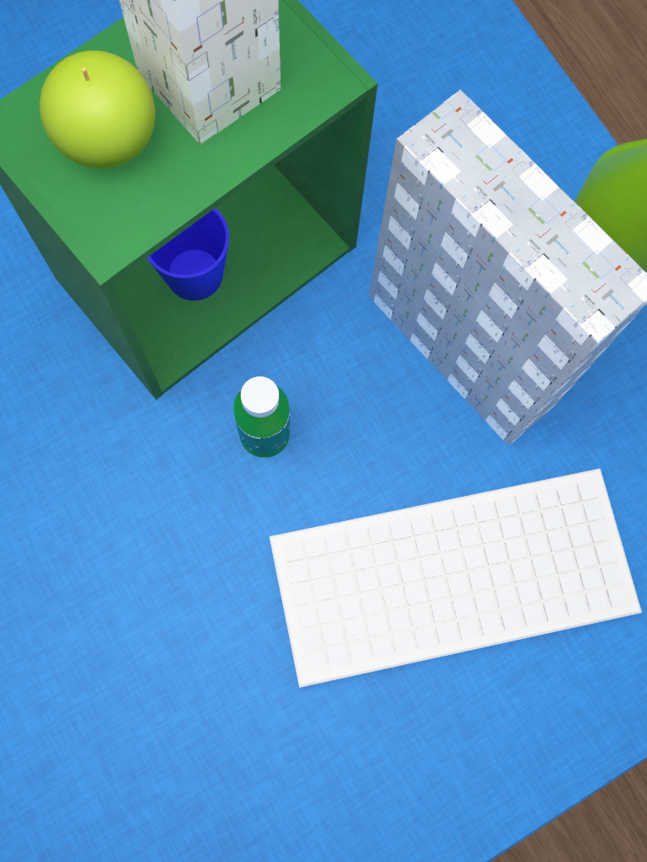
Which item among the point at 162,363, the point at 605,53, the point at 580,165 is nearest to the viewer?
the point at 162,363

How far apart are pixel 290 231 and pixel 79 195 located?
0.31m

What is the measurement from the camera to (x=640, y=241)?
68.4 centimetres

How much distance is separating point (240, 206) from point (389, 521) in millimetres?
334

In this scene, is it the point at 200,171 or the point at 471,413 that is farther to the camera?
the point at 471,413

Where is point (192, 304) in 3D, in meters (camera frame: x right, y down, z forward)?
(-0.122, -0.118, 0.909)

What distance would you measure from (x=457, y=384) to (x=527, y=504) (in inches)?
4.94

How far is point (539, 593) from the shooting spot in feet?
2.77

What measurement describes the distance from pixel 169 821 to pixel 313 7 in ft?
2.59

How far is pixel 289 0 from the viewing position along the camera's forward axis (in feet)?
2.29

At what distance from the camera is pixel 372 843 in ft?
2.63

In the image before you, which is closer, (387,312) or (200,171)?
(200,171)

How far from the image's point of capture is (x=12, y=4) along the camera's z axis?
39.22 inches

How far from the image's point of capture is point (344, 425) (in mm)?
892

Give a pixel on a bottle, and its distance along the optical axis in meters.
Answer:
(262, 417), 0.785 meters

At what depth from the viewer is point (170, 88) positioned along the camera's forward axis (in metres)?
0.64

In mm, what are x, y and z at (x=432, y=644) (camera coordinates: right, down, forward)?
(92, 180, 827)

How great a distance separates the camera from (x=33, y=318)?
35.84 inches

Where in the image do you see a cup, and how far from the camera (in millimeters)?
(195, 258), 917 millimeters
